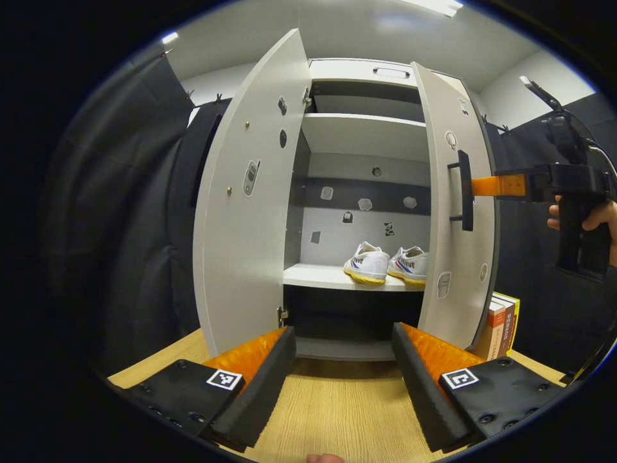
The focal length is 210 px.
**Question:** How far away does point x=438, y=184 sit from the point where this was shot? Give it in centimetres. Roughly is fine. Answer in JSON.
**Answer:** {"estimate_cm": 25}

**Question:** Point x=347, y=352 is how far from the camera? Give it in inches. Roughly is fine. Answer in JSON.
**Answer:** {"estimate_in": 16}

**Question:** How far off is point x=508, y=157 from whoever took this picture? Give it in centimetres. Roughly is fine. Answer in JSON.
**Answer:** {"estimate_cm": 69}

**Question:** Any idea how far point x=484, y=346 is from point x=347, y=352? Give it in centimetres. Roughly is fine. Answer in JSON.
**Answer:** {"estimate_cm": 35}

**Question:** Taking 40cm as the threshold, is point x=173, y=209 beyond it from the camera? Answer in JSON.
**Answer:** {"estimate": true}

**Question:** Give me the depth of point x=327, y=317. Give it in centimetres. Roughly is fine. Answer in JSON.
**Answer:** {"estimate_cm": 63}

